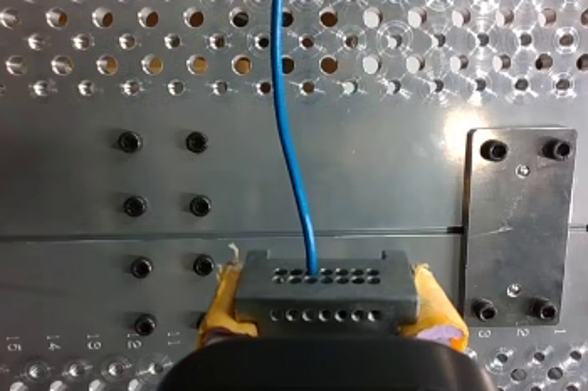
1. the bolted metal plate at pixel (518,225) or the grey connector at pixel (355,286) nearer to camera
The grey connector sits closer.
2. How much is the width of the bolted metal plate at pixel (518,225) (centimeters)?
About 5.1 cm, judging by the image.
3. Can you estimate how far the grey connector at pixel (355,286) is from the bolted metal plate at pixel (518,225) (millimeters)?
162 mm or so.
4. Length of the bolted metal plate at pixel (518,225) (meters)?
close to 0.100 m
